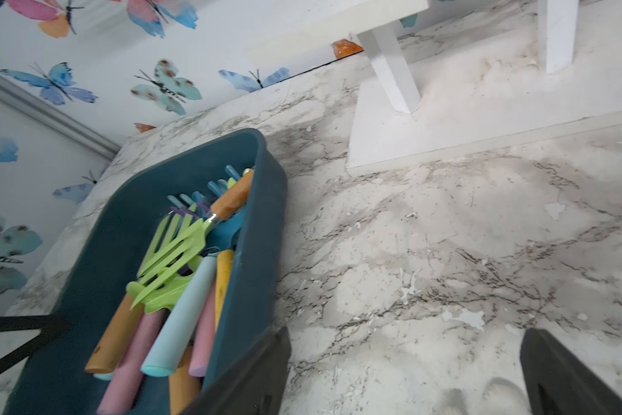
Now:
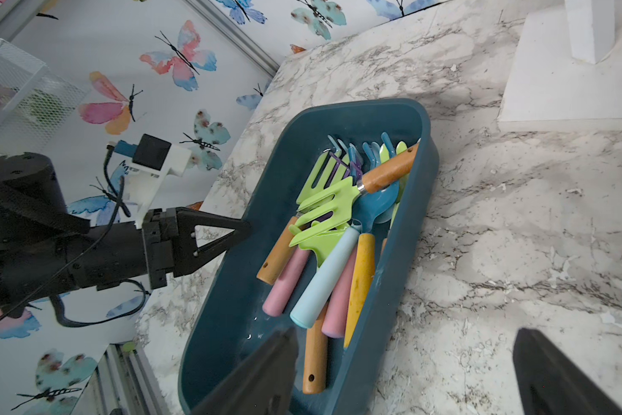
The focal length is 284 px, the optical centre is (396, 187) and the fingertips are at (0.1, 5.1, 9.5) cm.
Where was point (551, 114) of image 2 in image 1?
[386, 155]
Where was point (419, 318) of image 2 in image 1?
[289, 385]
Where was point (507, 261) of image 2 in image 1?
[367, 292]
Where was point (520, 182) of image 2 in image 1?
[370, 218]
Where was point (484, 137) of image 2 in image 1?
[339, 185]
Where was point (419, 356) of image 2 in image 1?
out of view
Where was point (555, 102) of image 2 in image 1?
[387, 145]
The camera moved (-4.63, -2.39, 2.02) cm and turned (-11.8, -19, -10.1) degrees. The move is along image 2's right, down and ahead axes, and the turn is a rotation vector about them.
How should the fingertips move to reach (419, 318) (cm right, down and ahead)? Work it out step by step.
Same point in image 1: (289, 385)
Lens distortion: small
With the camera's turn undone = (289, 385) rotated by (11.8, 19, 10.1) degrees = (371, 287)
Parallax in x = 371 − 419 = -48 px
Pixels from centre = 371 − 396 = -25 px
Depth = (focal length × move right − pixels from centre × move ahead) / parallax = (284 × (-4.63) − (-25) × 2.02) / (-48) = (-1314.92 − (-50.5)) / (-48) = -1264.42 / (-48) = 26.3 cm
Right of the camera ≈ 2.0 cm
Down from the camera ≈ 11.3 cm
From the fingertips = (right, down, depth) − fingertips = (2.0, 11.3, 26.3) − (0.1, 5.1, 9.5) = (1.9, 6.2, 16.8) cm
Would the fingertips close on that exact spot? no
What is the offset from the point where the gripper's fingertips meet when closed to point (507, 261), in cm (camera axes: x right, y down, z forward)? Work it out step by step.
Same point in image 1: (367, 292)
Lens distortion: small
With the camera's turn undone = (367, 292) rotated by (11.8, 19, 10.1) degrees = (449, 232)
Parallax in x = 449 − 507 = -58 px
Pixels from centre = 449 − 396 = 53 px
Depth = (focal length × move right − pixels from centre × move ahead) / parallax = (284 × (-4.63) − 53 × 2.02) / (-58) = (-1314.92 − 107.06) / (-58) = -1421.98 / (-58) = 24.5 cm
Right of the camera ≈ 9.5 cm
Down from the camera ≈ 6.0 cm
From the fingertips = (right, down, depth) − fingertips = (9.5, 6.0, 24.5) − (0.1, 5.1, 9.5) = (9.4, 0.9, 15.0) cm
Would the fingertips close on that exact spot? no
